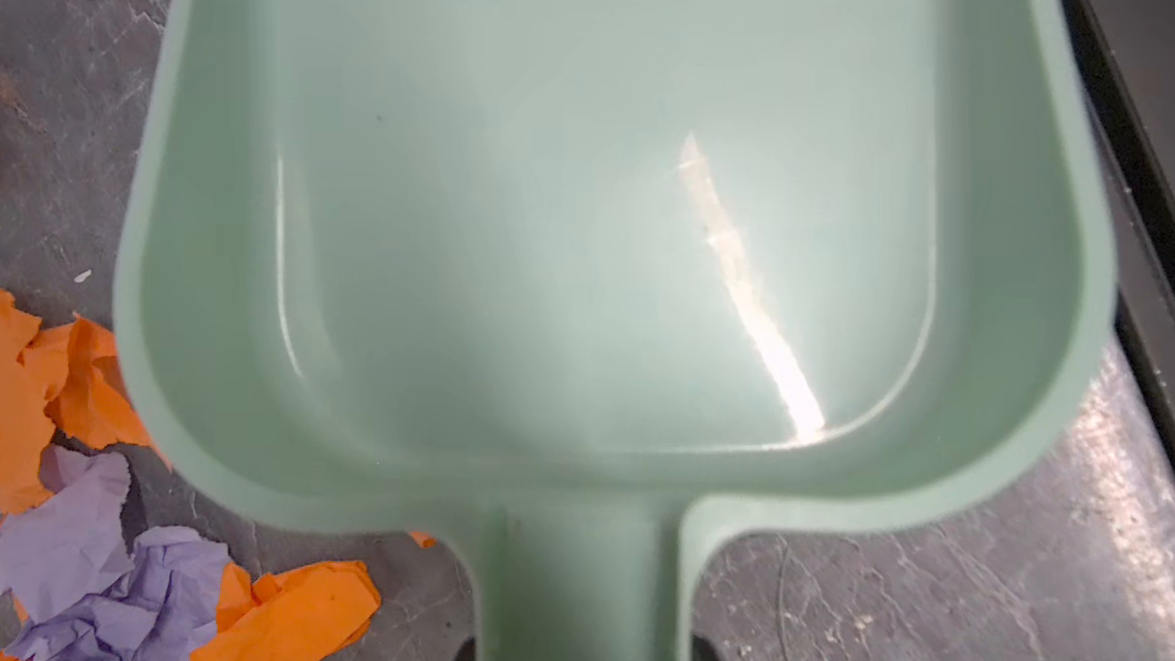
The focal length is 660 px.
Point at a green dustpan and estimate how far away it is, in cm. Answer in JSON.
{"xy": [600, 149], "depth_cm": 12.1}
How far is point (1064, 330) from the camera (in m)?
0.08
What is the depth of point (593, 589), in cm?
7.8
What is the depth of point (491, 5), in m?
0.13
